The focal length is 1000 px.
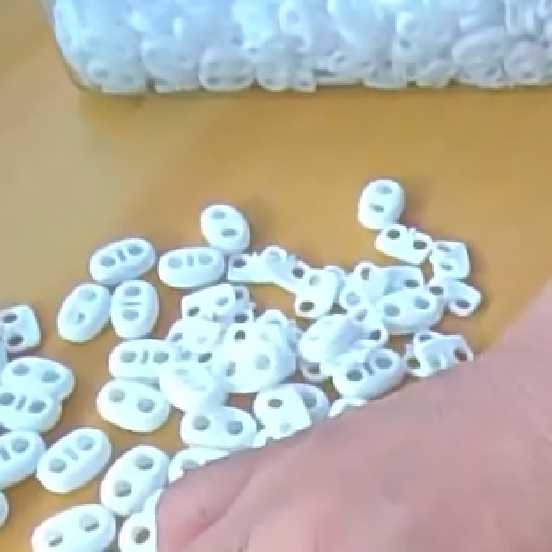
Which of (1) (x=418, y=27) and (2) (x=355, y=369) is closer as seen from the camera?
(2) (x=355, y=369)

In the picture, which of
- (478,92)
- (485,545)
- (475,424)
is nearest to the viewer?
(485,545)

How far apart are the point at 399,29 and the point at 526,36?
48mm

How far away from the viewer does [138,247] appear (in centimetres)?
34.1

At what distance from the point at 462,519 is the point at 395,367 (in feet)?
0.420

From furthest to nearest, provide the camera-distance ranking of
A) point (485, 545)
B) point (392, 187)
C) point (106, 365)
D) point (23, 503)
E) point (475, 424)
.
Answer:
point (392, 187) > point (106, 365) > point (23, 503) > point (475, 424) > point (485, 545)

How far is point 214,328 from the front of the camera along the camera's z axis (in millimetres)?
315

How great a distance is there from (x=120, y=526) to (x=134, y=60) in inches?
7.55

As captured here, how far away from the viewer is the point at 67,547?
0.268m

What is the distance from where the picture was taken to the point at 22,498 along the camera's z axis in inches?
11.09

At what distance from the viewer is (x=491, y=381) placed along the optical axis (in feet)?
0.655

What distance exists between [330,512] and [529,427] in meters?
0.041

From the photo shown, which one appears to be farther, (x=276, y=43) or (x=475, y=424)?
(x=276, y=43)

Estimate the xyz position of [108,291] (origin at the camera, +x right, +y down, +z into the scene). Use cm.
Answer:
(-5.5, 0.5, 33.1)

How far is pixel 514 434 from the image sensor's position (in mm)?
185

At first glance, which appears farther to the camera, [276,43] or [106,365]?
[276,43]

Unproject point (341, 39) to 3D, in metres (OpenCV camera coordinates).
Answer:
(0.025, -0.089, 0.379)

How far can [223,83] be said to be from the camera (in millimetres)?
398

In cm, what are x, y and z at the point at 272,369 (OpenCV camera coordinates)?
(-0.1, 2.8, 29.6)

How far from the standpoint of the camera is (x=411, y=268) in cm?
33.5

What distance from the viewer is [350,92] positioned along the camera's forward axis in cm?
40.1

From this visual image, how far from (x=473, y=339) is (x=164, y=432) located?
0.331ft

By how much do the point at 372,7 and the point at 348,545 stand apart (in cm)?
24.4
